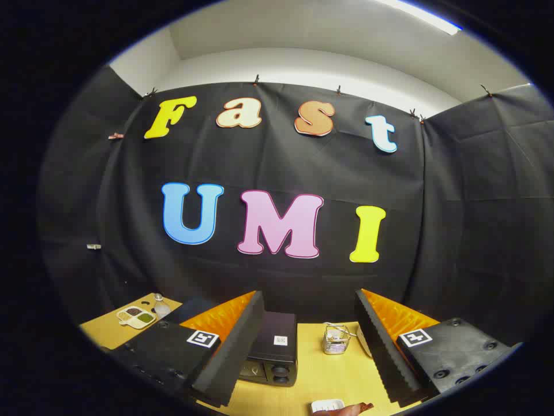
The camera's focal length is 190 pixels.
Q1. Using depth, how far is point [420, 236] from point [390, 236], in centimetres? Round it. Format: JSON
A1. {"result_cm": 23}

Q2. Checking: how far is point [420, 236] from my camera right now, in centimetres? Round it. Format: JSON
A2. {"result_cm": 82}

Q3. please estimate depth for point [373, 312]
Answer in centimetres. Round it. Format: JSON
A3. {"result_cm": 9}

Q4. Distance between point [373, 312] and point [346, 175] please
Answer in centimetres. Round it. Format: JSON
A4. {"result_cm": 83}

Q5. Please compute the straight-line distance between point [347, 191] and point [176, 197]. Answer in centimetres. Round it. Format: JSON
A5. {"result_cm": 81}

